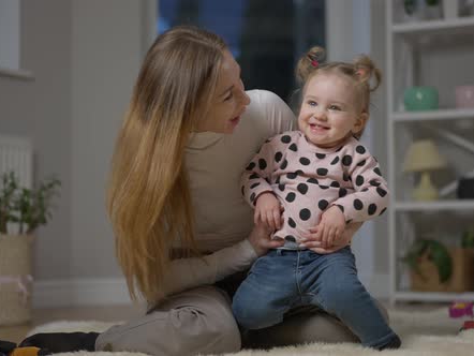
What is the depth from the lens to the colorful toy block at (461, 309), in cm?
240.6
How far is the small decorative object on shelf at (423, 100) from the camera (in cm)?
322.5
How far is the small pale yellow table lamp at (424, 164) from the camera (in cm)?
325.6
